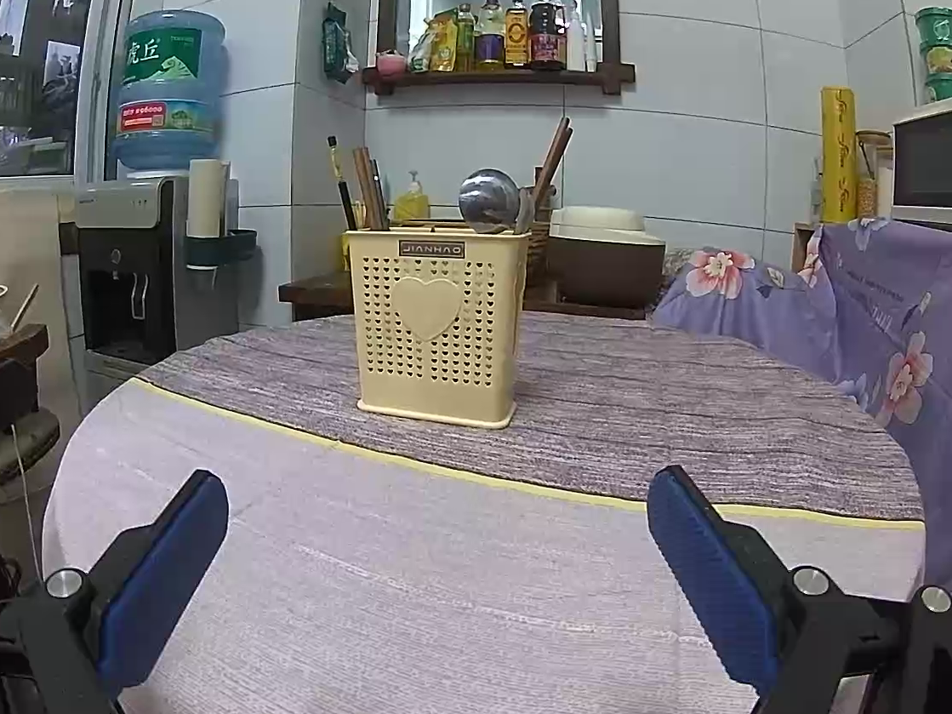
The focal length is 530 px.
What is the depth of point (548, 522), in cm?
28.0
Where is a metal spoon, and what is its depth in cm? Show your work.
Location: (490, 197)
Endpoints: (490, 168), (490, 233)
Apparent size = 233 - 168 = 65 px
Physical size: about 4.9 cm
Distance from the camera = focal length * physical size / apparent size = 530 * 4.9 / 65 = 40.0 cm
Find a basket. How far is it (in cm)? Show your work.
Location: (438, 298)
Endpoints: (424, 418), (440, 228)
Apparent size = sqrt((440 - 424)^2 + (418 - 228)^2) = 191 px
Physical size: about 15.5 cm
Distance from the camera = focal length * physical size / apparent size = 530 * 15.5 / 191 = 43.0 cm
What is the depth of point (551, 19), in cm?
118.2
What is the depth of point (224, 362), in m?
0.56
